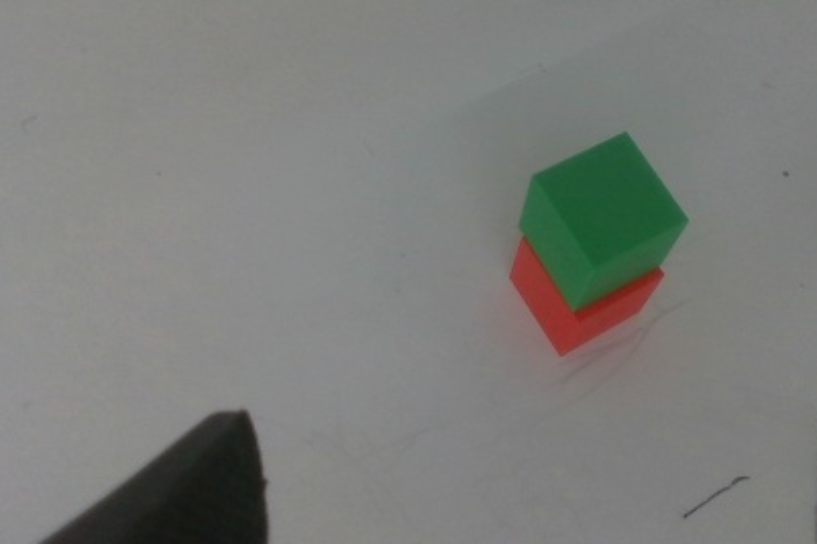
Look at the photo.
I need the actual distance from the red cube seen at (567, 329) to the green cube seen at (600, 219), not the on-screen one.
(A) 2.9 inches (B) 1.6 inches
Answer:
(A) 2.9 inches
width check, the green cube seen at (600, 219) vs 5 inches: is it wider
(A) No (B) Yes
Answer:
(A) No
